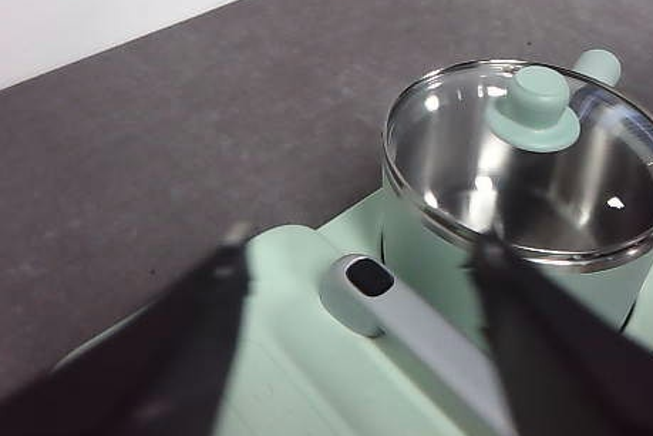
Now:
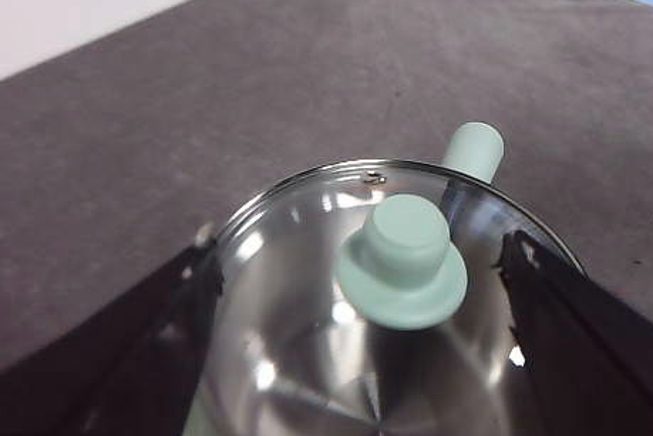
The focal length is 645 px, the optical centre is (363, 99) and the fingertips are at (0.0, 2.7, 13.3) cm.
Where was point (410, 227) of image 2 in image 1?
[542, 83]
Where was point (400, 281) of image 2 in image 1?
[532, 122]
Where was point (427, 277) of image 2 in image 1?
[551, 121]
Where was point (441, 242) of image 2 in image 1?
[564, 98]
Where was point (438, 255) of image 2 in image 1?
[561, 105]
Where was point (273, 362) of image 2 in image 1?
[435, 199]
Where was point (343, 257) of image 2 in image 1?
[492, 110]
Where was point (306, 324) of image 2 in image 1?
[458, 183]
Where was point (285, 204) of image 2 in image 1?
[453, 83]
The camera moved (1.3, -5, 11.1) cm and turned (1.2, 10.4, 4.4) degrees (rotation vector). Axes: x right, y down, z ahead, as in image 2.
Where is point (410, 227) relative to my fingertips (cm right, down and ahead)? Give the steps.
Match in image 1: (542, 83)
Lens distortion: small
With the camera's turn undone = (542, 83) rotated by (-1.2, -10.4, -4.4) degrees = (420, 88)
Parallax in y = 88 - 227 = -139 px
Pixels from centre = 88 - 99 = -11 px
Depth = (focal length × move down - pixels from centre × move ahead) / parallax = (645 × (-5) - (-11) × 11.1) / (-139) = (-3225 - (-122.1)) / (-139) = -3102.9 / (-139) = 22.3 cm
Right of the camera = (x - centre x) × depth / focal length = (410 - 363) × 22.3 / 645 = 1.6 cm
Down from the camera = (y - centre y) × depth / focal length = (227 - 99) × 22.3 / 645 = 4.4 cm
From the fingertips = (right, down, depth) - fingertips = (1.6, 4.4, 22.3) - (0.0, 2.7, 13.3) = (1.6, 1.7, 9.0) cm
Between the fingers? no
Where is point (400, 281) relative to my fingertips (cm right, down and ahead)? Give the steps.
Match in image 1: (532, 122)
Lens distortion: small
With the camera's turn undone = (532, 122) rotated by (-1.2, -10.4, -4.4) degrees = (413, 126)
Parallax in y = 126 - 281 = -155 px
Pixels from centre = 126 - 99 = 27 px
Depth = (focal length × move down - pixels from centre × move ahead) / parallax = (645 × (-5) - 27 × 11.1) / (-155) = (-3225 - 299.7) / (-155) = -3524.7 / (-155) = 22.7 cm
Right of the camera = (x - centre x) × depth / focal length = (400 - 363) × 22.7 / 645 = 1.3 cm
Down from the camera = (y - centre y) × depth / focal length = (281 - 99) × 22.7 / 645 = 6.4 cm
From the fingertips = (right, down, depth) - fingertips = (1.3, 6.4, 22.7) - (0.0, 2.7, 13.3) = (1.3, 3.7, 9.4) cm
Between the fingers? no
